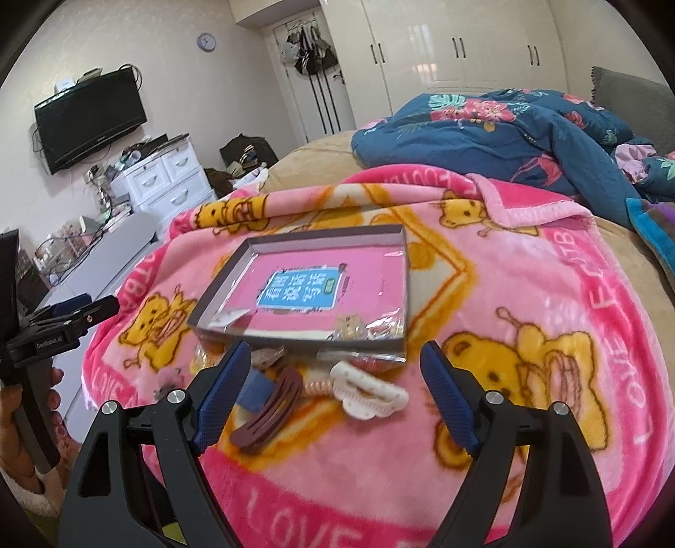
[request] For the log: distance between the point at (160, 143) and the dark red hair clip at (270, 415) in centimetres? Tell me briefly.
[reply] Approximately 174.5 cm.
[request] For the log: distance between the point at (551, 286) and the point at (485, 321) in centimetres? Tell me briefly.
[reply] Approximately 12.6 cm.
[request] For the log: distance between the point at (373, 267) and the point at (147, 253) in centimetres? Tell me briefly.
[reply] Approximately 127.0 cm.
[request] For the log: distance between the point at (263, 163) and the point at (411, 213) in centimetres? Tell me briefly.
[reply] Approximately 183.4 cm.
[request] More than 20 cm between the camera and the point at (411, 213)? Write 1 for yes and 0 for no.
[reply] 1
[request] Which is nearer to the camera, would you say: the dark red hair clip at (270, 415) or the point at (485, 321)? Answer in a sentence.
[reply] The dark red hair clip at (270, 415) is nearer.
